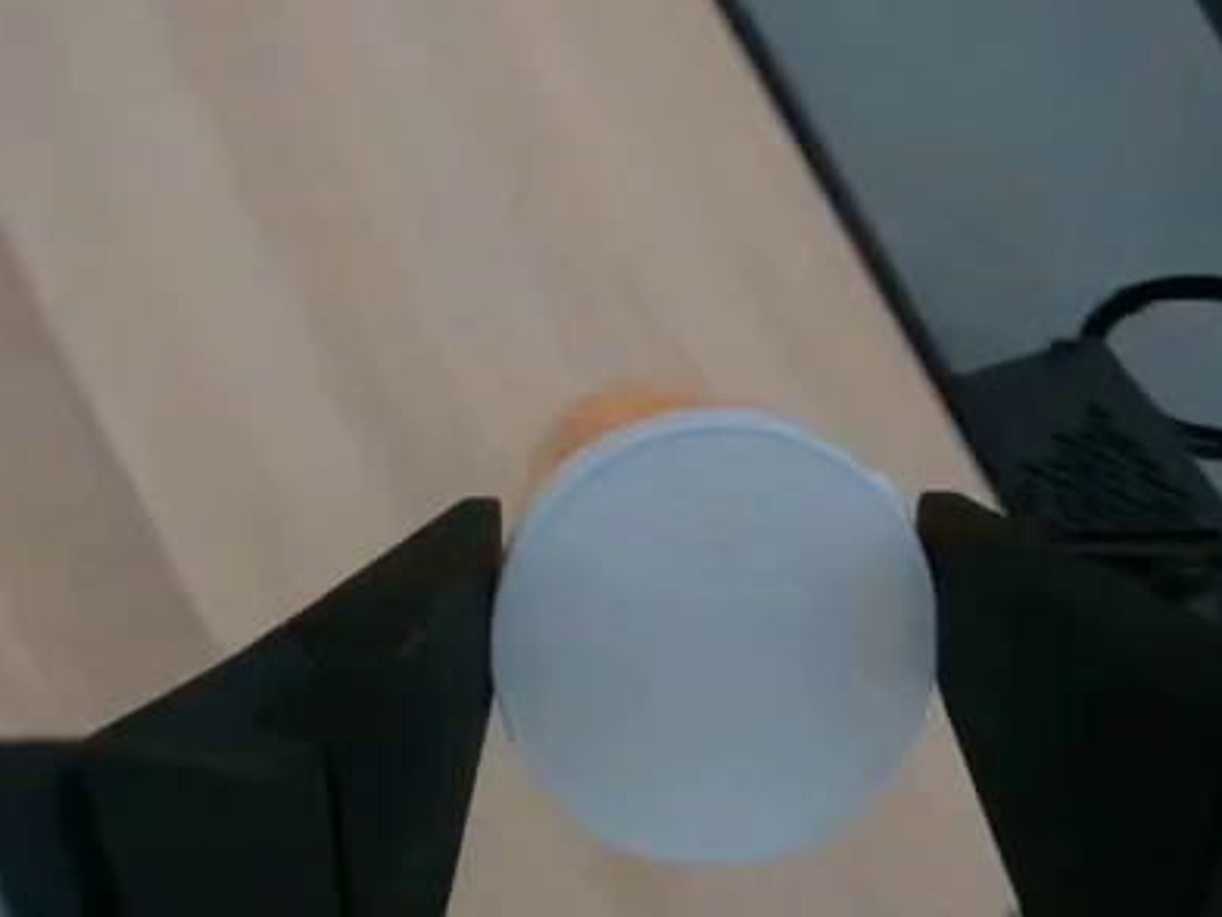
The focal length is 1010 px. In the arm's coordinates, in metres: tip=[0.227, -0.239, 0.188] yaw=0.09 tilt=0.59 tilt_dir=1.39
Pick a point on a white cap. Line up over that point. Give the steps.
White cap: at (702, 622)
Where the gripper would land: (704, 532)
Gap right in the picture ~ -0.003 m
Gap up in the picture ~ -0.010 m
Picture right, in the arm's axes = (cos(yaw), sin(yaw)) = (cos(0.09), sin(0.09)) = (0.996, 0.090)
Picture up, in the arm's axes = (-sin(yaw), cos(yaw)) = (-0.090, 0.996)
Move = gap right * picture right + gap up * picture up = -0.003 * (0.996, 0.090) + (-0.010) * (-0.090, 0.996) = (-0.002, -0.010) m
New position = tip + move = (0.227, -0.239) + (-0.002, -0.010) = (0.225, -0.249) m
Distance to move = sqrt((-0.002)**2 + (-0.010)**2) = 0.010 m
Lined up before moving (within 0.02 m)? 0.010 < 0.02, so yes
